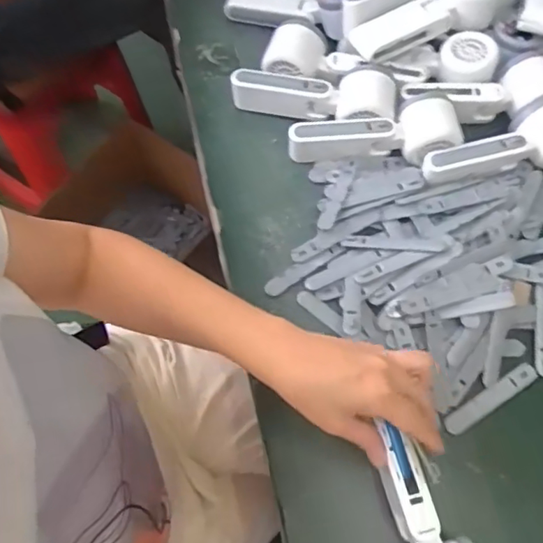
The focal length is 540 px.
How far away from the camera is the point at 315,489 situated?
432 millimetres

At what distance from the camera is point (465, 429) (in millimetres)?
451

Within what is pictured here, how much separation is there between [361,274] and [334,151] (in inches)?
5.35

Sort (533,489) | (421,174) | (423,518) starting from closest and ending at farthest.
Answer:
1. (423,518)
2. (533,489)
3. (421,174)

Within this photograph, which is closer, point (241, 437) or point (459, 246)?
point (459, 246)

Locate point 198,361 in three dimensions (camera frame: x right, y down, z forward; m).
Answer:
(-0.077, 0.095, 0.566)

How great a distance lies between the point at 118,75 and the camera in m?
1.127

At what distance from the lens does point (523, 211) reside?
0.521 meters

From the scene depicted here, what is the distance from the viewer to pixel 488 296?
0.476m

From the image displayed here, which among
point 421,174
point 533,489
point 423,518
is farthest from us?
point 421,174

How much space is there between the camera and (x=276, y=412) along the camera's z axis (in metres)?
0.451

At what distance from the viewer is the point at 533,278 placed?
48.6cm

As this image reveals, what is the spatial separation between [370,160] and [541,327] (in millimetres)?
228

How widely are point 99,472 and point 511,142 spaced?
464 millimetres

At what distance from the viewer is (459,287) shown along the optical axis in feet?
1.563

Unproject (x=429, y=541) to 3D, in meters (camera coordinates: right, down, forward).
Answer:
(0.112, 0.191, 0.379)

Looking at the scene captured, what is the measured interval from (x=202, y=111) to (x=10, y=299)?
334 mm

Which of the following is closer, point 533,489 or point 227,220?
point 533,489

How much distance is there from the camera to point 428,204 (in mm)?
510

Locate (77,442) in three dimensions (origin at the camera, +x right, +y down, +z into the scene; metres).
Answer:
(-0.111, 0.097, 0.306)

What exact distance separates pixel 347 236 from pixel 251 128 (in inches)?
6.38

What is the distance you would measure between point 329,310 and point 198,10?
38.9 centimetres

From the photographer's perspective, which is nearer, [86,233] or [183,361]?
[86,233]
